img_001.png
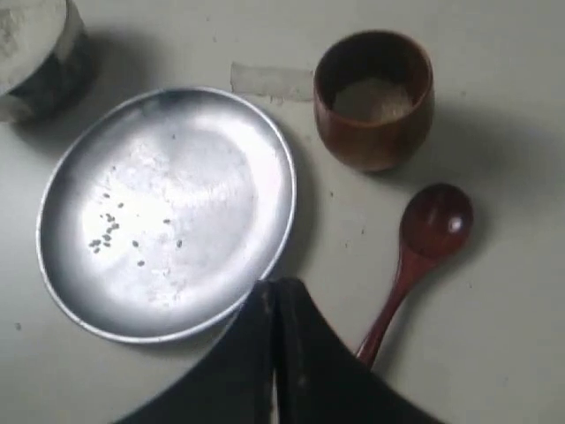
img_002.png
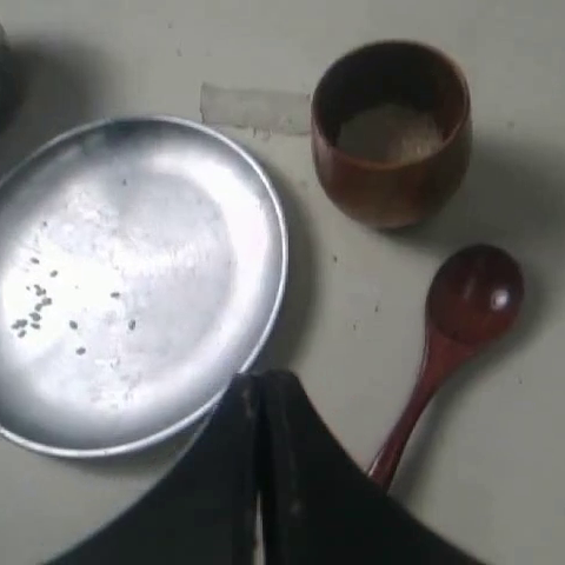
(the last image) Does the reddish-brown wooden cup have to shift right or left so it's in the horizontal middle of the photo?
Left
